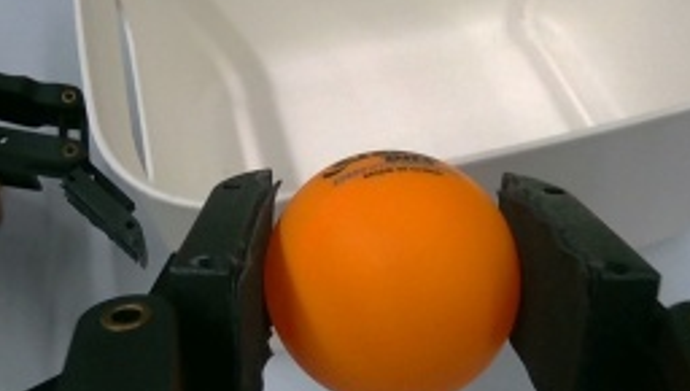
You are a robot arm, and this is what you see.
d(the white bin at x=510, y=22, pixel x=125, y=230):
26.4 centimetres
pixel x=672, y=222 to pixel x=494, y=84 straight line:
12.5 centimetres
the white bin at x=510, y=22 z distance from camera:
35.9 centimetres
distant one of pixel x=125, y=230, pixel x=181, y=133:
pixel x=181, y=133
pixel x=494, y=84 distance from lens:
34.0 centimetres
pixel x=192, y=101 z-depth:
30.1 centimetres
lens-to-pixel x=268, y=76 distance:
33.5 centimetres
